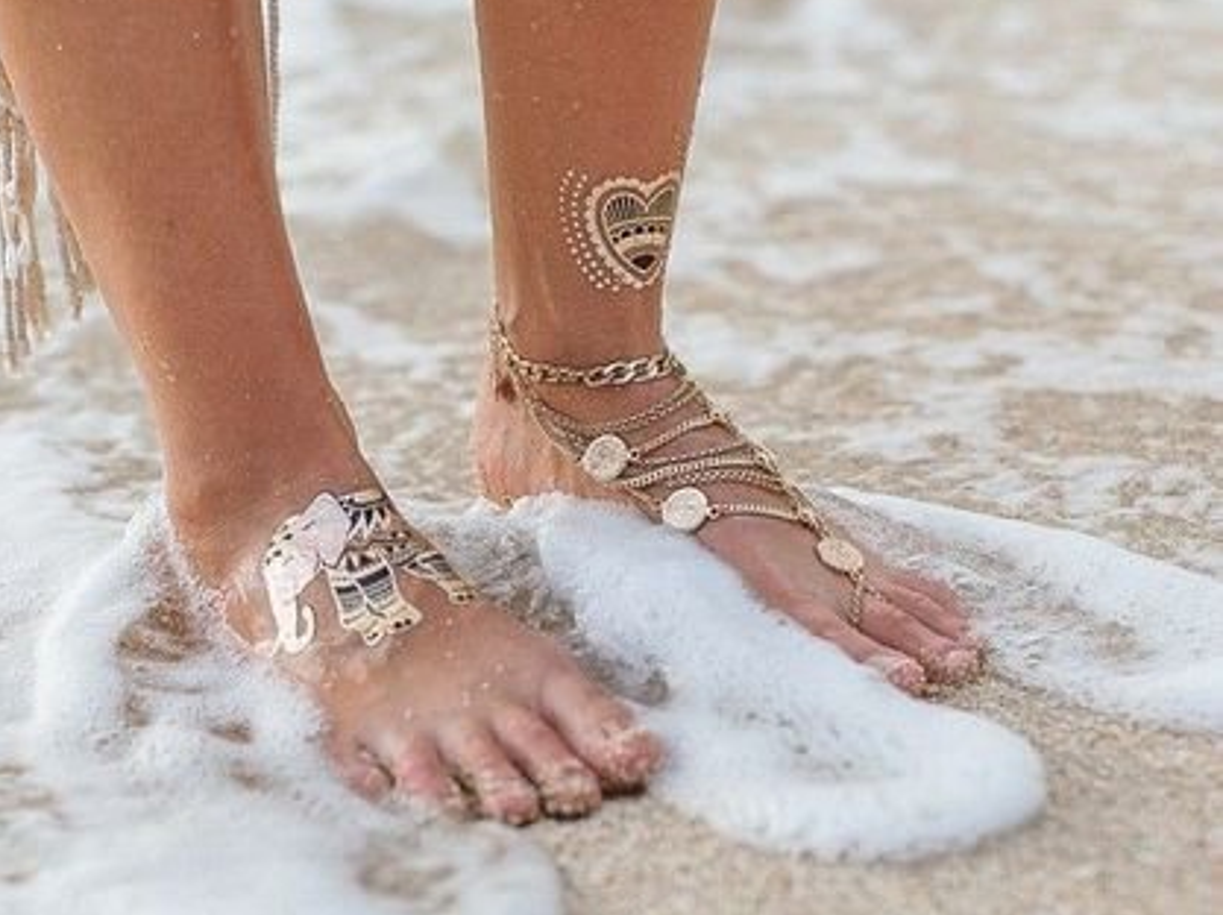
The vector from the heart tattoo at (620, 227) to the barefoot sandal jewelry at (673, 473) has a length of 0.1 meters.
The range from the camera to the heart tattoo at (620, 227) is 1.3 meters.
